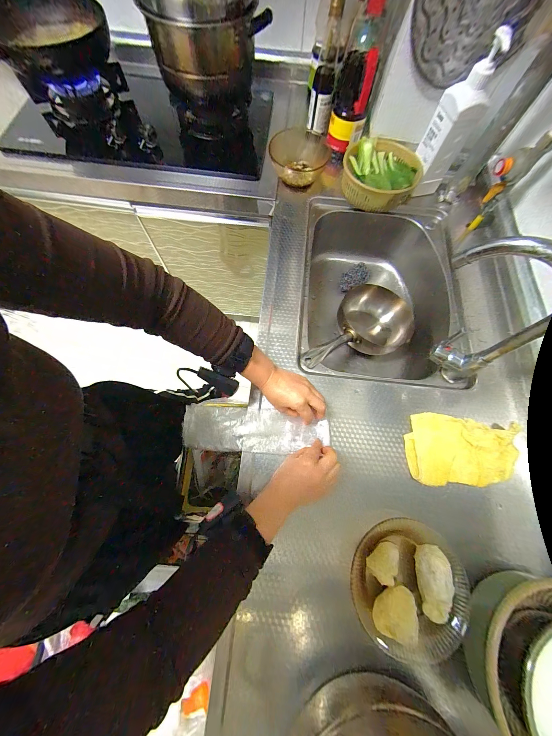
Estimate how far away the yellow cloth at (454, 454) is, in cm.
46.8
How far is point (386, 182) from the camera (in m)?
0.631
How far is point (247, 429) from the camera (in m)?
0.443
